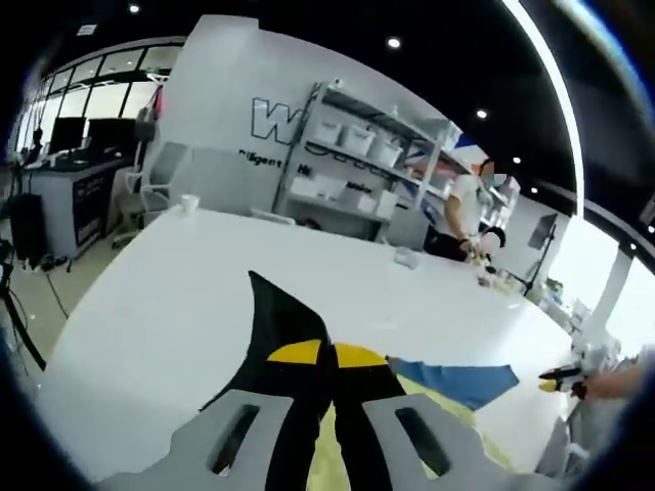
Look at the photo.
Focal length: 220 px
Does point (410, 116) or point (289, 267) sit farther from the camera?
[A] point (289, 267)
[B] point (410, 116)
Answer: B
Does point (427, 105) or point (319, 75) sit farther from the camera?
[A] point (319, 75)
[B] point (427, 105)
Answer: B
Does point (280, 74) or point (457, 142) sit farther from the camera?
[A] point (457, 142)
[B] point (280, 74)
Answer: A
